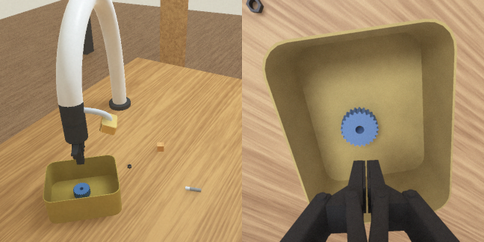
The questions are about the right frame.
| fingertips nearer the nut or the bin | bin |
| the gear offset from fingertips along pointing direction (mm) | 103 |
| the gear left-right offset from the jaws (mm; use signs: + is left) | 7 |
